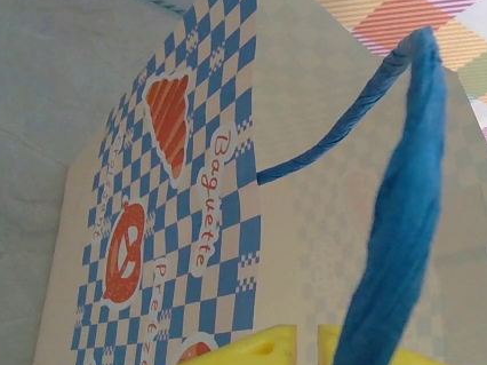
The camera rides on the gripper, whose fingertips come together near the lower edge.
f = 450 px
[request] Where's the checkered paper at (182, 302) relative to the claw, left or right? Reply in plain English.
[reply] Measured against the claw, the checkered paper at (182, 302) lies left.
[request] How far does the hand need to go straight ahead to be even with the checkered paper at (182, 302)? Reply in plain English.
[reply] The approach-axis offset between the TCP and the checkered paper at (182, 302) is 6.0cm.
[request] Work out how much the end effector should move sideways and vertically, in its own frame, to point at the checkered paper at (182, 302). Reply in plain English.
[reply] The in-plane displacement from the gripper axis to the checkered paper at (182, 302) amounts to 4.5cm to the left and 4.0cm down.
